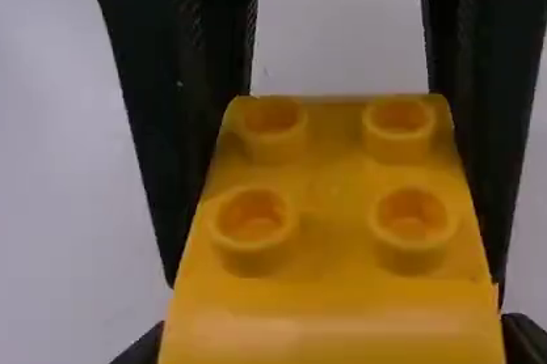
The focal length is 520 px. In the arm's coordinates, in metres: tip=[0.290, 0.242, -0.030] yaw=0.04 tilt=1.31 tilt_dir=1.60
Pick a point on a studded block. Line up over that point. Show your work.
Studded block: pixel (332, 185)
Going straight down, the gripper lands at: (349, 346)
Error right in the picture ≈ -0.003 m
Error up in the picture ≈ -0.002 m
Picture right, in the arm's axes = (cos(yaw), sin(yaw)) = (cos(0.04), sin(0.04)) = (0.999, 0.040)
Picture up, in the arm's axes = (-sin(yaw), cos(yaw)) = (-0.040, 0.999)
Move = error right × picture right + error up × picture up = -0.003 × (0.999, 0.040) + (-0.002) × (-0.040, 0.999) = (-0.003, -0.002) m
New position = tip + move = (0.290, 0.242) + (-0.003, -0.002) = (0.287, 0.240) m
Distance to move = √((-0.003)² + (-0.002)²) = 0.004 m
Lined up already (within 0.02 m)? 0.004 < 0.02, so yes
